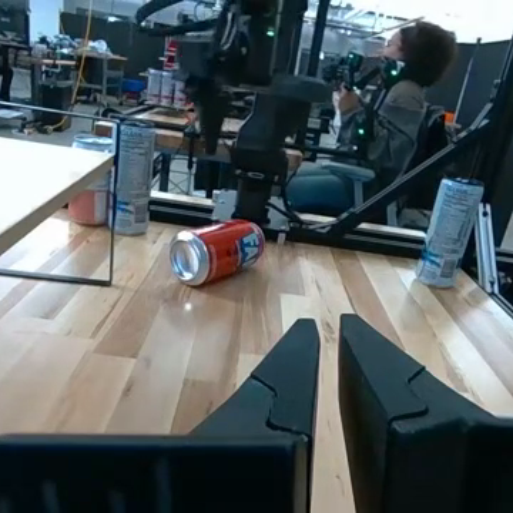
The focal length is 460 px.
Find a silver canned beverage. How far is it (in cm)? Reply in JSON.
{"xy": [136, 130], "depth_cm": 61.9}
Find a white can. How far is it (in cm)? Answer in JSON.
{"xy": [167, 91], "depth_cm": 232.7}
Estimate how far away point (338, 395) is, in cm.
9.1
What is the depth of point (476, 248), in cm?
73.2
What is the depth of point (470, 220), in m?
0.642
